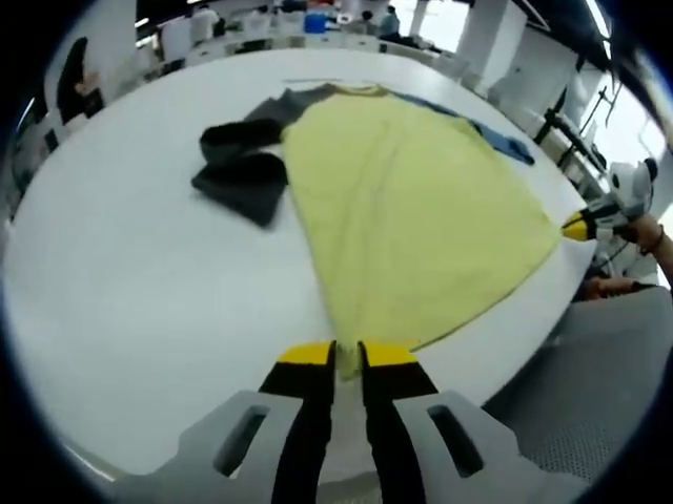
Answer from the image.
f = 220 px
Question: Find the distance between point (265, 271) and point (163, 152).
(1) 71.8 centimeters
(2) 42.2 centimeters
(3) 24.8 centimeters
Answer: (3)

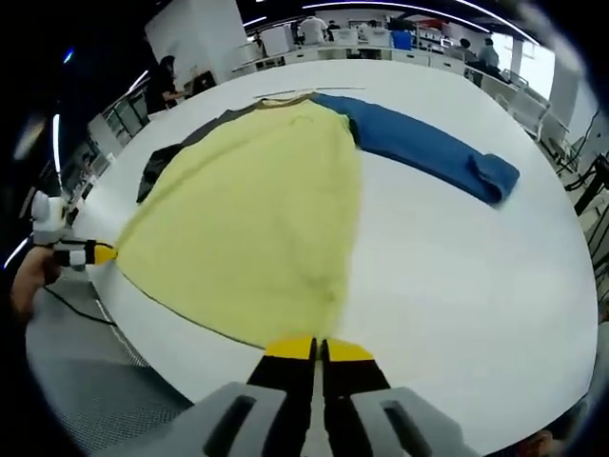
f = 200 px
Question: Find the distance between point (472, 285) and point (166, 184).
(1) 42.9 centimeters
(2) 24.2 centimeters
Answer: (1)

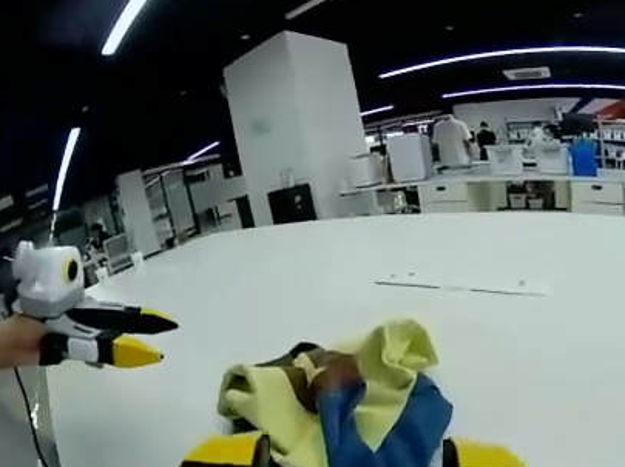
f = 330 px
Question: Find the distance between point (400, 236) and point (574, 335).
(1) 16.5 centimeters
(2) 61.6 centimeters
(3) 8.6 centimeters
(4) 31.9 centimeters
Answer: (2)

